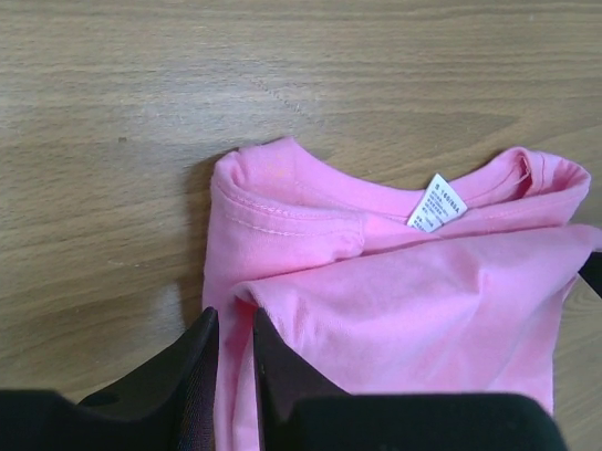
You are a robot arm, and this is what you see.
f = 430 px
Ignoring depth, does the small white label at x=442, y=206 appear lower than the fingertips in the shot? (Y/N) N
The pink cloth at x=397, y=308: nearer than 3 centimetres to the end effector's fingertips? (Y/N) N
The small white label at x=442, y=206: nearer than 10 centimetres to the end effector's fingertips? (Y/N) N
